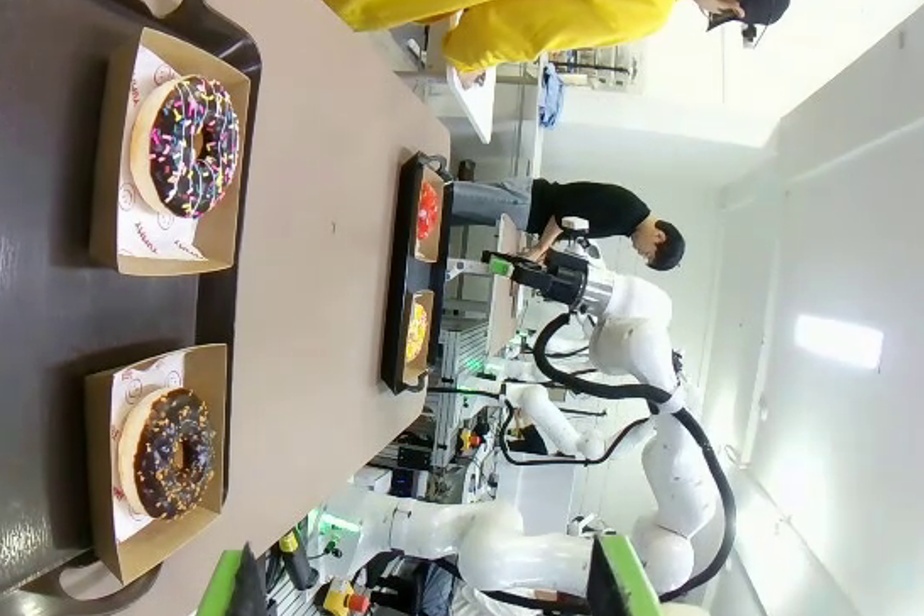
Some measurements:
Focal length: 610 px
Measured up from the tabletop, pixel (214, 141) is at 4.0 cm.
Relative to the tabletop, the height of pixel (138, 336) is 0.0 cm.
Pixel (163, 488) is 3.8 cm above the tabletop.
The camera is 27.8 cm above the tabletop.
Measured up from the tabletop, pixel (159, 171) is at 3.4 cm.
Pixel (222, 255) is 2.9 cm above the tabletop.
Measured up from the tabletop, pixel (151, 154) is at 3.2 cm.
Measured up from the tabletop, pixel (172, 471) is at 3.7 cm.
